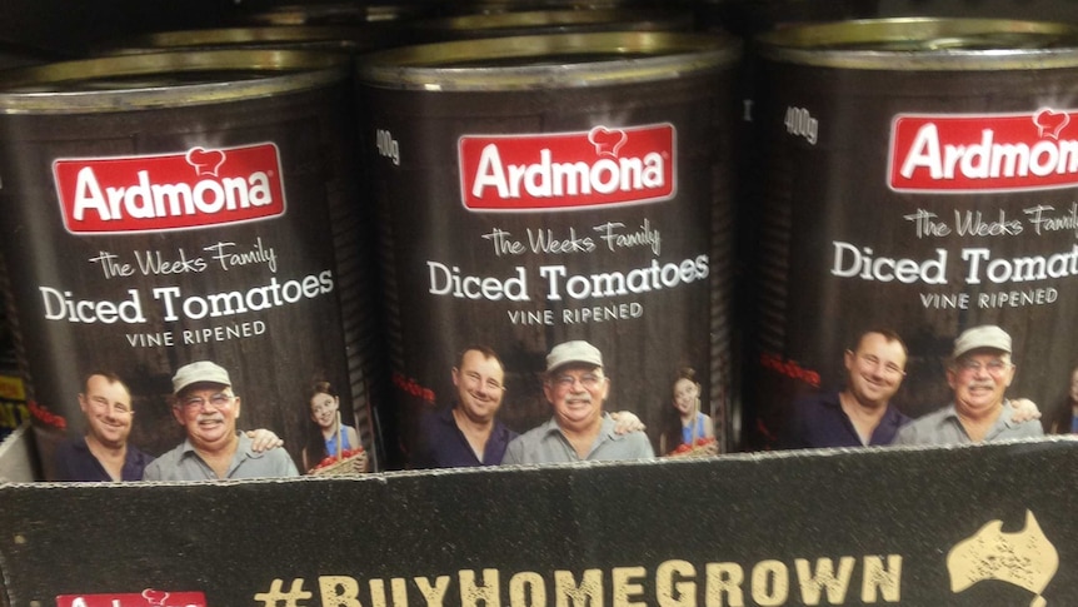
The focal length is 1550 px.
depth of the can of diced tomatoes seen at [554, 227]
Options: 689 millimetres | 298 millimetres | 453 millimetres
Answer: 298 millimetres
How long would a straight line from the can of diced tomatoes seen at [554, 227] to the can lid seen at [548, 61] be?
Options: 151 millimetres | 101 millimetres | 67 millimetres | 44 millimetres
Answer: 44 millimetres
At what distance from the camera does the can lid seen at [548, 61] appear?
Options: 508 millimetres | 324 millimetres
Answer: 324 millimetres
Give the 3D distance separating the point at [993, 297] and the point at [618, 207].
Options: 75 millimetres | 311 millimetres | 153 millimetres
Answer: 75 millimetres
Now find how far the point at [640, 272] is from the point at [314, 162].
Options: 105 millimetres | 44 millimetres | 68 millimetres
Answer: 68 millimetres
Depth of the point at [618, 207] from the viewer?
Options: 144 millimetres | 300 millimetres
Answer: 300 millimetres
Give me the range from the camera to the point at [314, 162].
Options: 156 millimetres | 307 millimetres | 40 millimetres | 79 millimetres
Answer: 307 millimetres
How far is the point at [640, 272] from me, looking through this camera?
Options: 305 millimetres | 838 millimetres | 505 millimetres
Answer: 305 millimetres
